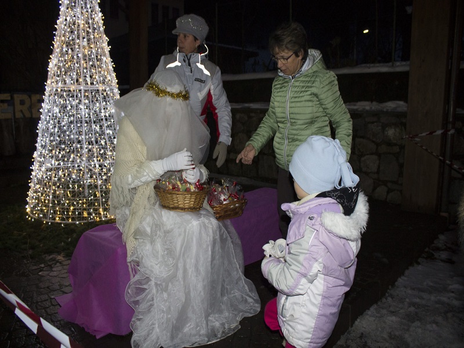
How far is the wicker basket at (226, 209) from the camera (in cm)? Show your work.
Edge pixels: (213, 211), (246, 203)
True span ~ 29.9 cm
Span in the image = sqrt((246 - 213)**2 + (211 - 203)**2) = 34 px
Focal length ~ 420 px
Distance = focal length * true span / span in the image = 420 * 29.9 / 34 = 369.4 cm
